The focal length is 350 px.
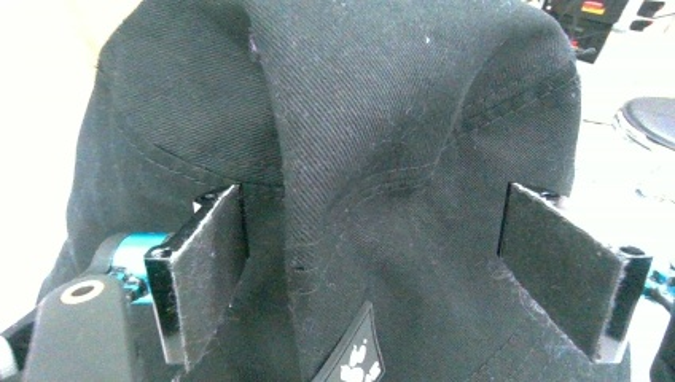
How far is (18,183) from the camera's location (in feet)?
0.847

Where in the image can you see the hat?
(382, 118)

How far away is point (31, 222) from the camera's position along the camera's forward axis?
0.230 metres

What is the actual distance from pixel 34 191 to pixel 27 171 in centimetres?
3.3

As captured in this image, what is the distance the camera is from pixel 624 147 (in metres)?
0.812

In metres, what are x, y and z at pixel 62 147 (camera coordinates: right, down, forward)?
(-0.237, -0.037, 0.297)

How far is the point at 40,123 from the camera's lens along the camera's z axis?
0.323m

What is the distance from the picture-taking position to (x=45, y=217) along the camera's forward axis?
233 mm

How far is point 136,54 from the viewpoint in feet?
0.347

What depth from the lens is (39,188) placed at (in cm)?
25.5

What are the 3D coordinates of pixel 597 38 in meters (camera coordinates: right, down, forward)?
(1.572, -0.916, 2.074)

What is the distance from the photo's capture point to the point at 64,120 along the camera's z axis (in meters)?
0.328
